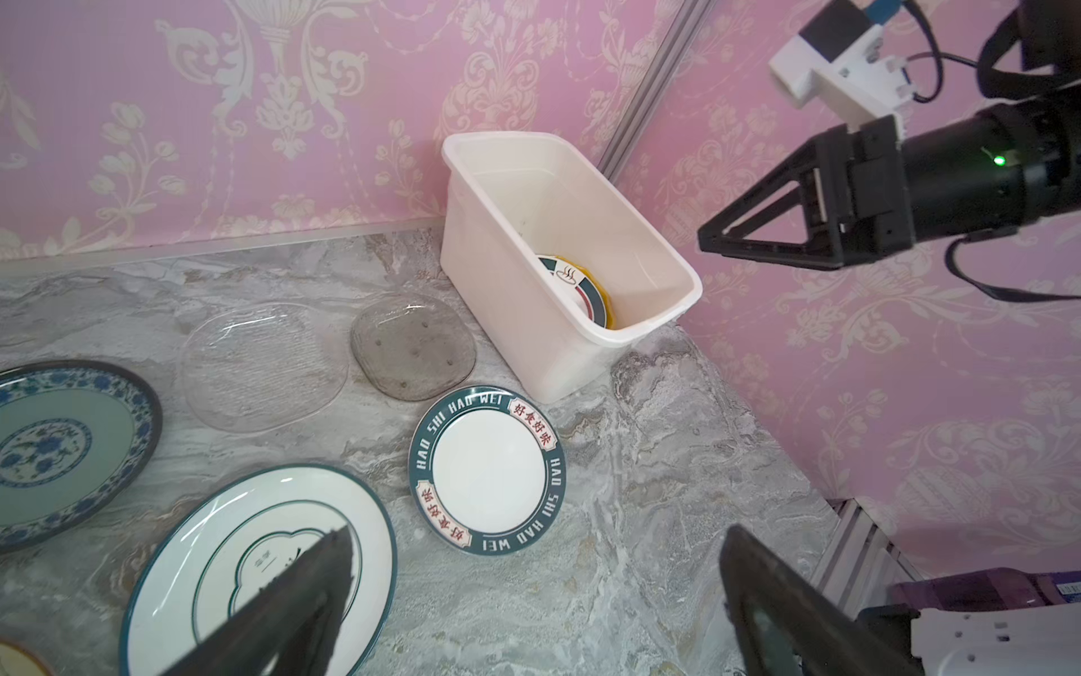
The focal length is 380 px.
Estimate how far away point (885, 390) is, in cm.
57.5
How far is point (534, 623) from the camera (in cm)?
36.8
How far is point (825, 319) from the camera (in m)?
0.611
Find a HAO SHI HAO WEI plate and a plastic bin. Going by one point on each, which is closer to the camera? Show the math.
HAO SHI HAO WEI plate: pixel (486, 452), depth ~ 44.5 cm
Plastic bin: pixel (531, 200), depth ~ 63.6 cm
Compare the depths: 44.5 < 63.6
Answer: HAO SHI HAO WEI plate
